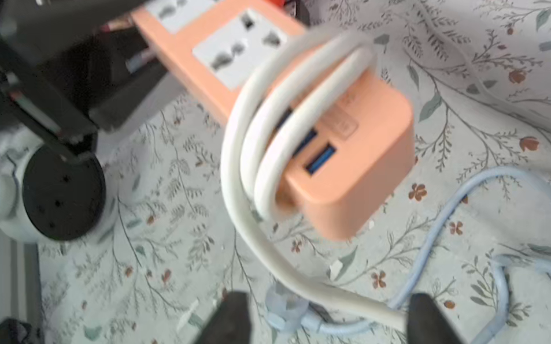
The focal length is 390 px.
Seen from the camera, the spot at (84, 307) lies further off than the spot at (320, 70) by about 36.6 cm.
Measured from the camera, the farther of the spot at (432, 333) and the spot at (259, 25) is the spot at (259, 25).
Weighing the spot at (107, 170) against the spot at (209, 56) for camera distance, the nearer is the spot at (209, 56).
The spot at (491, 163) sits 33.0 cm from the camera.
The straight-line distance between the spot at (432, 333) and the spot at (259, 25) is 12.5 cm.
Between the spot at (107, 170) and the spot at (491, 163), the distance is 51.8 cm.
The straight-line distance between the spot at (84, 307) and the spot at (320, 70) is 45.8 cm.
